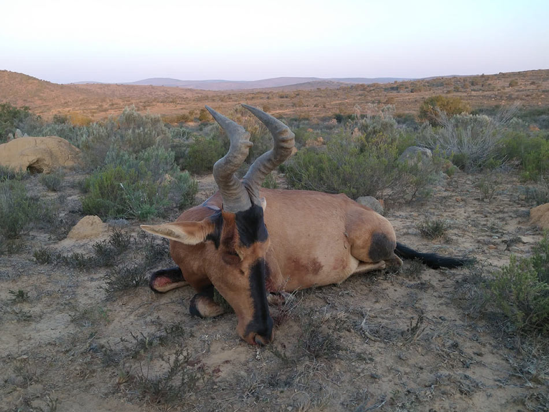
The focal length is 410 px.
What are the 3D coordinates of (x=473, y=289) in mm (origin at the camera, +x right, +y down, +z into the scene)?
(2147, 906, 4391)

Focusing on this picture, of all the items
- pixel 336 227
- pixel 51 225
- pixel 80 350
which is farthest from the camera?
pixel 51 225

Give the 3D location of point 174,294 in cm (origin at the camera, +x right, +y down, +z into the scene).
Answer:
(-109, 96, 442)

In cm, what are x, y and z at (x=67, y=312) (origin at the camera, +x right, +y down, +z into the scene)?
(-209, 108, 410)

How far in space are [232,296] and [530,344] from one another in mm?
2570

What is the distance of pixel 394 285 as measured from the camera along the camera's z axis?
15.9 feet

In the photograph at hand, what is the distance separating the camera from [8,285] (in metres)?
4.70

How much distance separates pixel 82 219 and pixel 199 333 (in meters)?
3.82

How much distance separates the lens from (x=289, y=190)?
5.02 meters

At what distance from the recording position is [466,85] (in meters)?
50.2

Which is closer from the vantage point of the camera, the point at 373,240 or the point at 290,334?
the point at 290,334

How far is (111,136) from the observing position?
39.9ft

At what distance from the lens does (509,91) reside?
41625 mm

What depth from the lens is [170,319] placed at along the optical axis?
3955 millimetres

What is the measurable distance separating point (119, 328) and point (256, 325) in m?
1.41

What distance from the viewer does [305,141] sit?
1529cm

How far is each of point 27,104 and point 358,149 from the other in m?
59.5

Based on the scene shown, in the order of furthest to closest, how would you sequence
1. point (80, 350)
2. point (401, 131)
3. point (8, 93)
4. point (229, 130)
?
point (8, 93) → point (401, 131) → point (80, 350) → point (229, 130)

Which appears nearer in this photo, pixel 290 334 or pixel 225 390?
pixel 225 390

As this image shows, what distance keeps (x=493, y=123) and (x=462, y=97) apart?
29.5 metres

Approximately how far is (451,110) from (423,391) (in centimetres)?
2199

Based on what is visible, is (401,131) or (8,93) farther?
(8,93)

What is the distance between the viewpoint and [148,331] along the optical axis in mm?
3758
